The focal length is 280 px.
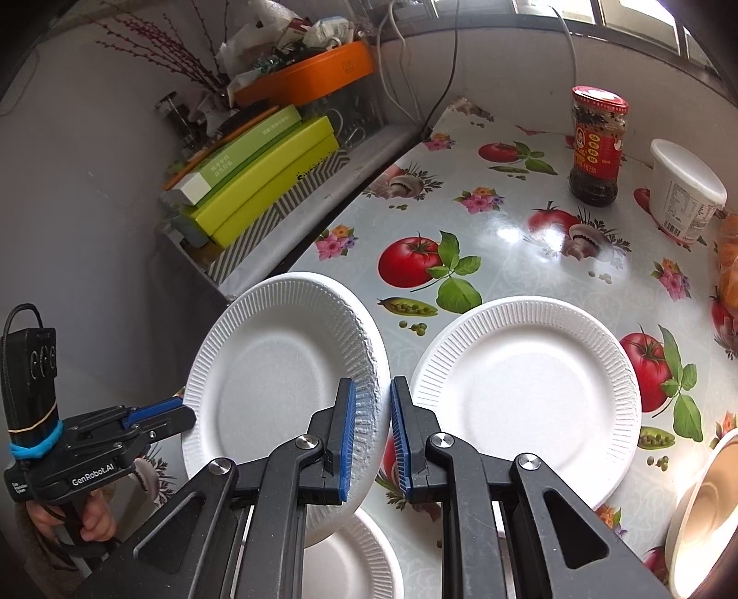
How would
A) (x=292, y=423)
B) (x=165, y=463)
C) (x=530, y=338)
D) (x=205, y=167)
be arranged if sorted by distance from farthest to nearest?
1. (x=205, y=167)
2. (x=165, y=463)
3. (x=530, y=338)
4. (x=292, y=423)

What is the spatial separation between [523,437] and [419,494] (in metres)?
0.14

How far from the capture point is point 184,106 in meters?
0.59

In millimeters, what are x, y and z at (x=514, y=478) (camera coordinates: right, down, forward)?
(41, 47, 63)

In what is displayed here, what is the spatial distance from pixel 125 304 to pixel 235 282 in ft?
2.67

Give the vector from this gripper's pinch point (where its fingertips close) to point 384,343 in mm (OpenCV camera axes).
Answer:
(13, -10, 115)

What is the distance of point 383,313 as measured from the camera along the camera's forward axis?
0.861 ft

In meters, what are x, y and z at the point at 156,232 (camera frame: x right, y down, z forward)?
(-0.756, -0.285, 0.772)

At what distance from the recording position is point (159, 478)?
219 mm

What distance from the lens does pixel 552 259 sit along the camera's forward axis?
0.23m

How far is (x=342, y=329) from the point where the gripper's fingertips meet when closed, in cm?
3.6

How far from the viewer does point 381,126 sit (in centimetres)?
53.1

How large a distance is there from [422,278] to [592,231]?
0.20 metres

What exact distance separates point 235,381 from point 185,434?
62 mm

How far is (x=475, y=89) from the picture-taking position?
357 mm

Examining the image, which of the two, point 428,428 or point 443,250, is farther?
point 443,250

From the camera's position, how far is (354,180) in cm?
44.3

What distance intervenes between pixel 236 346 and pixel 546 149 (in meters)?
0.48

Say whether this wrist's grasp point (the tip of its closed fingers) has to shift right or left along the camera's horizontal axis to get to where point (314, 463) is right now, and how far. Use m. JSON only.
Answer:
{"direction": "left", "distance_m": 0.017}

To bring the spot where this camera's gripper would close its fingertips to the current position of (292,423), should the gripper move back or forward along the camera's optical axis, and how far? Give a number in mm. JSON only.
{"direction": "forward", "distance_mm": 19}

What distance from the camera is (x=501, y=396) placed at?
0.591ft

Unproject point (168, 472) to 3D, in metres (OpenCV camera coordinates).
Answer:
(-0.230, 0.184, 0.227)

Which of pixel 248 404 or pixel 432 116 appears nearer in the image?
pixel 248 404

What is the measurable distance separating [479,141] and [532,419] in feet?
1.38

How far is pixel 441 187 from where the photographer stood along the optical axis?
0.34 metres

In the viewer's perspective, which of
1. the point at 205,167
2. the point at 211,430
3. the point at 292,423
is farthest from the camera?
the point at 205,167

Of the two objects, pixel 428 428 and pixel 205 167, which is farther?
pixel 205 167
